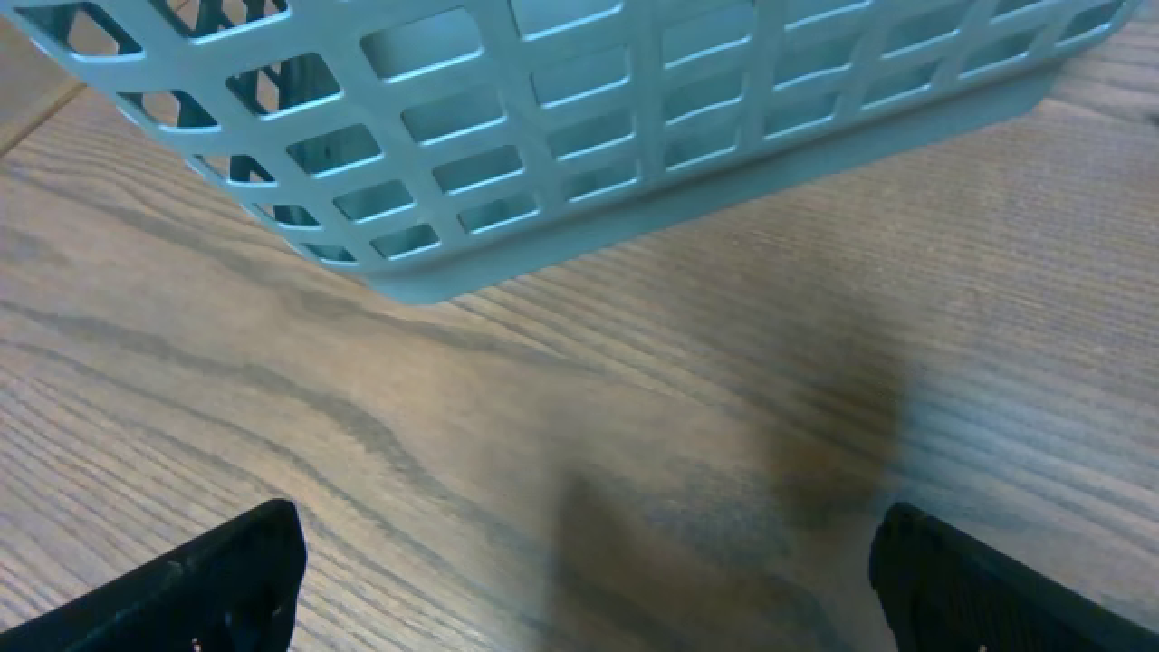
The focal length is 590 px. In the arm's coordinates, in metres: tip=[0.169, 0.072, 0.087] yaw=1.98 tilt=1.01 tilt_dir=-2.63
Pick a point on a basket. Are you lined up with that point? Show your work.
Basket: pixel (457, 138)
Going straight down, the gripper lands at: (631, 606)
Offset right in the image ≈ -0.036 m
Offset up in the image ≈ 0.108 m
Image right, in the arm's axes = (cos(yaw), sin(yaw)) = (cos(1.98), sin(1.98)) = (-0.398, 0.917)
Image up, in the arm's axes = (-sin(yaw), cos(yaw)) = (-0.917, -0.398)
Move = offset right × image right + offset up × image up = -0.036 × (-0.398, 0.917) + 0.108 × (-0.917, -0.398) = (-0.085, -0.076) m
Target = tip + move = (0.169, 0.072) + (-0.085, -0.076) = (0.084, -0.004) m
Distance to move = √((-0.085)² + (-0.076)²) = 0.114 m
Lined up (within 0.02 m)? 0.114 ≥ 0.02, so no
